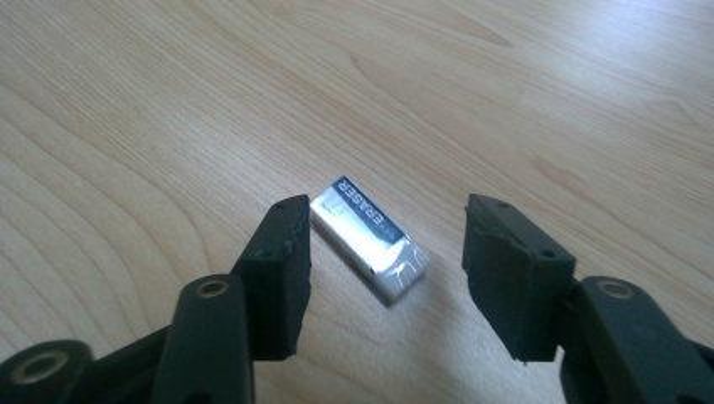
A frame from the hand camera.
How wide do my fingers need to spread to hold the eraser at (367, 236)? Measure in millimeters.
19 millimeters

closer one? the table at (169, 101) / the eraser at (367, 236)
The eraser

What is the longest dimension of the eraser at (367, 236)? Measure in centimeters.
4.3 centimeters

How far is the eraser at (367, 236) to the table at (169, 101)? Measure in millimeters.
107 millimeters

